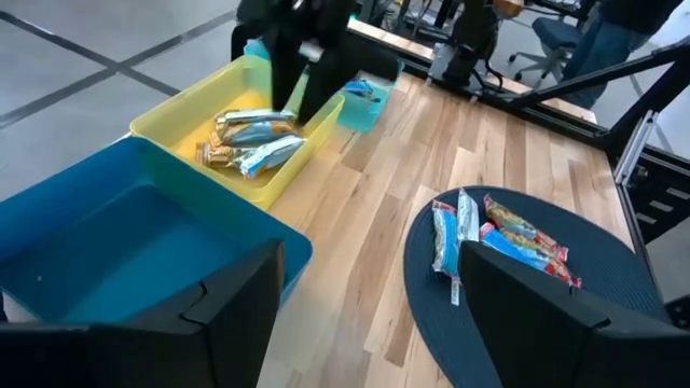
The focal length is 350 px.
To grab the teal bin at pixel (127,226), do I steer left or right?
Confirmed: left.
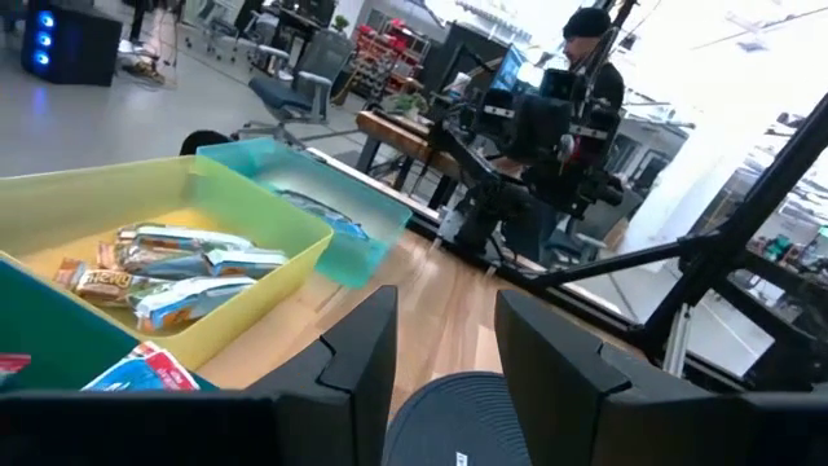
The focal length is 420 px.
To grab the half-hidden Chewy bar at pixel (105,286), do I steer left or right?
Confirmed: left.
